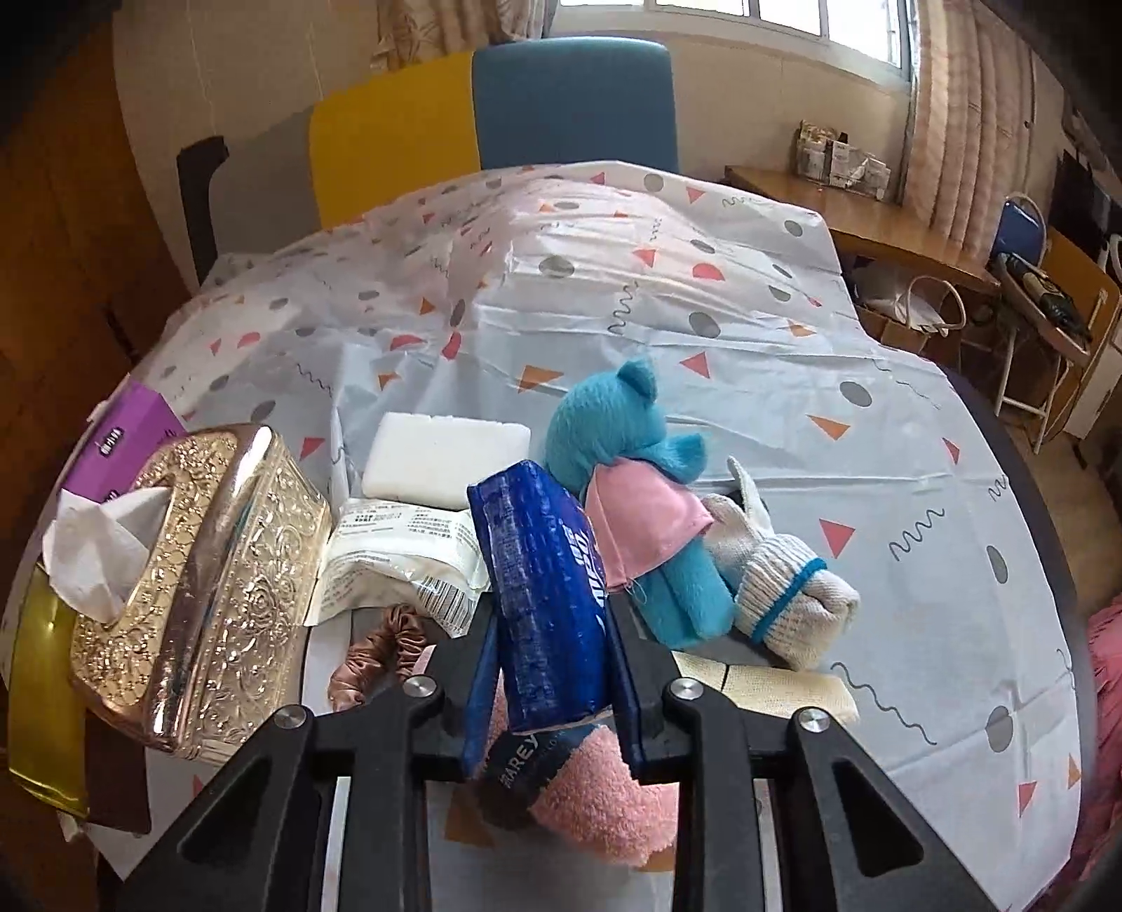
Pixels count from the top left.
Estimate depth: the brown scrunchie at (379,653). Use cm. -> 19.4 centimeters
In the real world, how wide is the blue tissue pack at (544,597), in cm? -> 2.8 centimeters
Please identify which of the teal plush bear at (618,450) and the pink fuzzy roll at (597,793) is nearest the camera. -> the pink fuzzy roll
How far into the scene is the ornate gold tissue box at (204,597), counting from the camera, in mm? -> 131 millimeters
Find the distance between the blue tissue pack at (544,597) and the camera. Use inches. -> 4.0 inches
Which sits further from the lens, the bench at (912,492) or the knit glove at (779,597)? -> the bench
